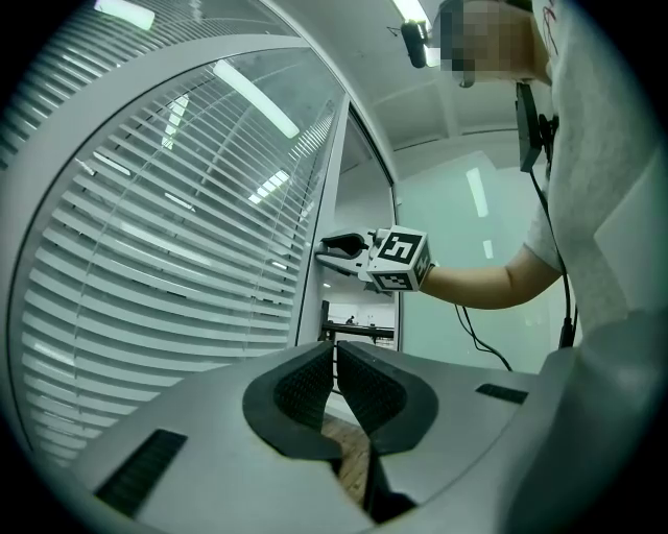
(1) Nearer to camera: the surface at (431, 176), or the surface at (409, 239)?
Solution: surface at (409, 239)
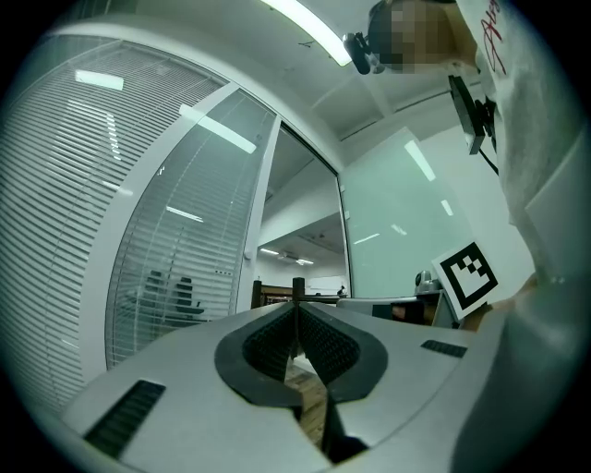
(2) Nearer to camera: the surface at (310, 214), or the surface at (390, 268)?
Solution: surface at (390, 268)
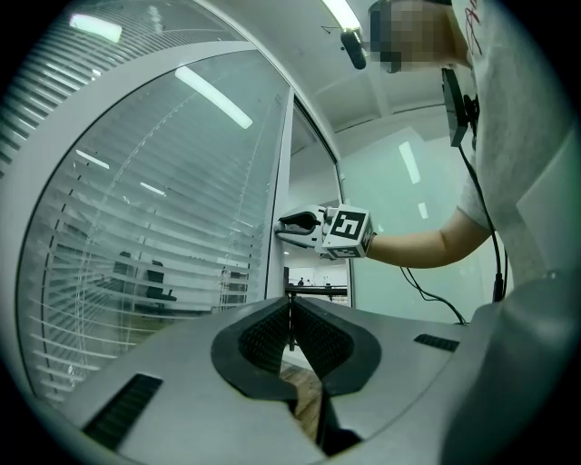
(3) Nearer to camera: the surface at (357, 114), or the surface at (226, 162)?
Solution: surface at (226, 162)
